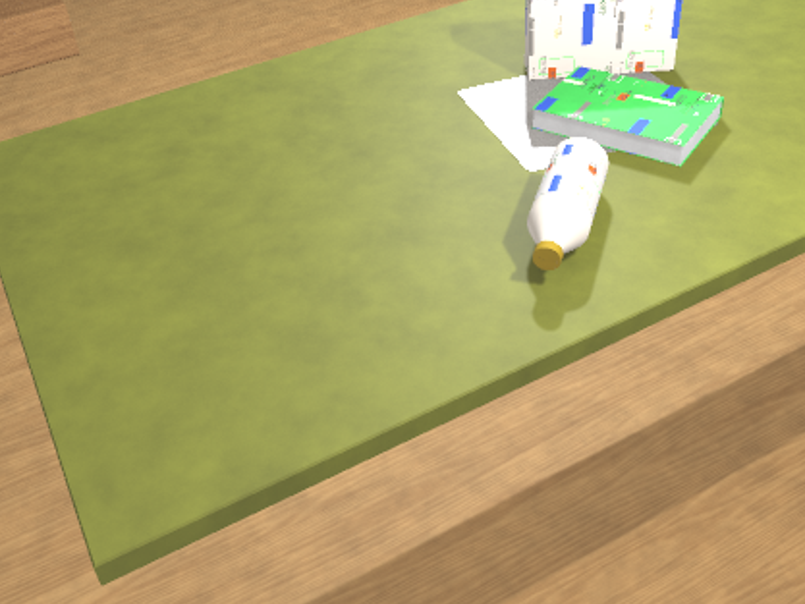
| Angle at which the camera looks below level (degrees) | 41 |
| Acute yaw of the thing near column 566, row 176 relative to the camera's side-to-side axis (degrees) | 71 |
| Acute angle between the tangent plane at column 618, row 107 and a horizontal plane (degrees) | 0 |
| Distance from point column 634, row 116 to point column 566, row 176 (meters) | 0.224 |
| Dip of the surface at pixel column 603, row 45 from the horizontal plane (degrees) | 90 |
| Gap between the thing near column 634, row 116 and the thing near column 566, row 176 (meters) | 0.087 |
